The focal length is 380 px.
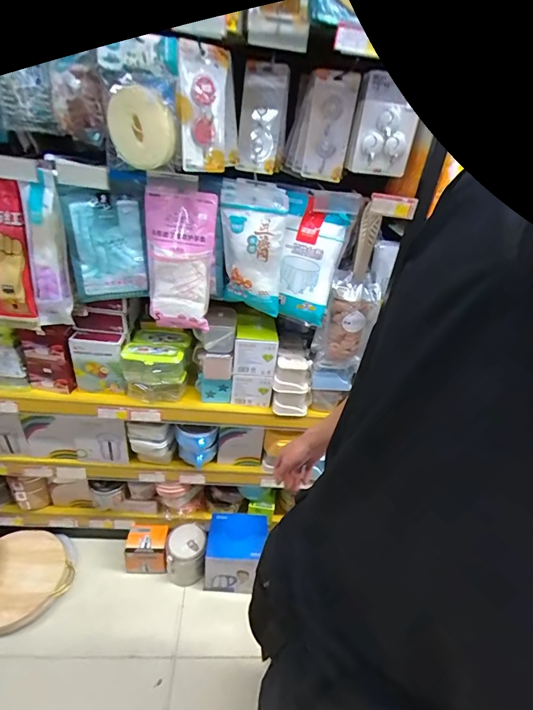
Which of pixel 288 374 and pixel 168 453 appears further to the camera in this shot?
pixel 168 453

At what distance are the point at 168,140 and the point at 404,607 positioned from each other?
80.3 cm

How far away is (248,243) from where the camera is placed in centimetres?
87.5

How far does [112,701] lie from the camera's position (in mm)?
1081

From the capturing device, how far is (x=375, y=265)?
3.285ft

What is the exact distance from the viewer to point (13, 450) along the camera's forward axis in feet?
3.891

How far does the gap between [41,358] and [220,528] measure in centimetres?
81.6

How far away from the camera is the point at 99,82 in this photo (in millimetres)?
711

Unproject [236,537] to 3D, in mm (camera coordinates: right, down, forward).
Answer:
(-103, 631, 1314)

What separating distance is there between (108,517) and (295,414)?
0.792 meters

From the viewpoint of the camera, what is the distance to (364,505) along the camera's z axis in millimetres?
370

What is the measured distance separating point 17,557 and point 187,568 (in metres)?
0.560

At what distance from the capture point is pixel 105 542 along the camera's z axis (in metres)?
1.367

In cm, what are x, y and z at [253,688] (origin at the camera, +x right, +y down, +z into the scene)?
(-3.9, 98.6, 111.9)

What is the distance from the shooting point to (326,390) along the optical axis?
116.4 cm

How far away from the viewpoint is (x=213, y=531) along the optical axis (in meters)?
1.329

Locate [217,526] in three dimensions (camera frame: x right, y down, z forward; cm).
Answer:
(-17.4, 61.1, 135.0)

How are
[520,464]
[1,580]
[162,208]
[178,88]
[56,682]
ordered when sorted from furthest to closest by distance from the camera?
[1,580] > [56,682] > [162,208] > [178,88] > [520,464]

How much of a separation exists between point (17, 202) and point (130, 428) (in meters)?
0.654

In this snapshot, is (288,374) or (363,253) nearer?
(363,253)

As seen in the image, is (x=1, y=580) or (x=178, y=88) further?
(x=1, y=580)

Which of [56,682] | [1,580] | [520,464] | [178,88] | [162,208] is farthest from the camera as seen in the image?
[1,580]

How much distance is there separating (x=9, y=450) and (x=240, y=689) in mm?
1000
